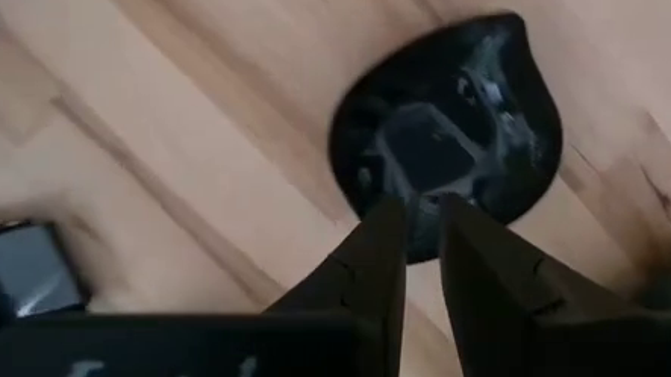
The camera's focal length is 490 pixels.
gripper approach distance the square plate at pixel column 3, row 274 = 94 mm
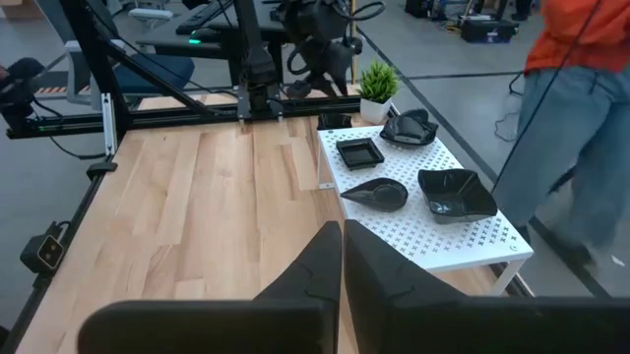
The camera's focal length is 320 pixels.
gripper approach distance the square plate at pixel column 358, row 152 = 422 mm
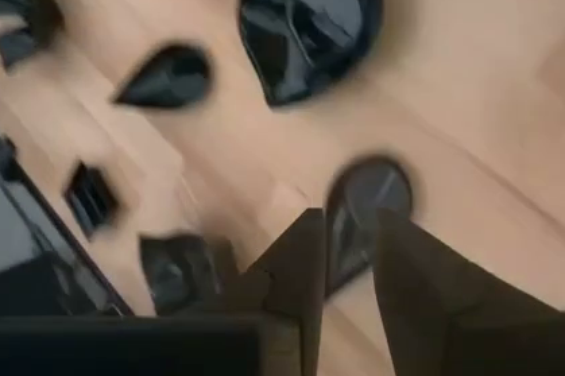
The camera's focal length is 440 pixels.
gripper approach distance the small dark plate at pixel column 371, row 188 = 125 mm
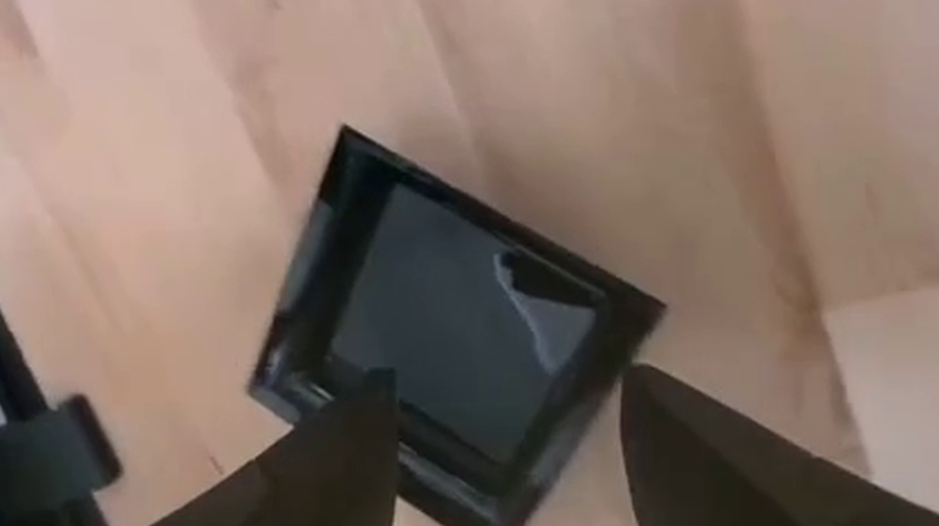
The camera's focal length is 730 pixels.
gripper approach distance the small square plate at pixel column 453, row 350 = 30 mm
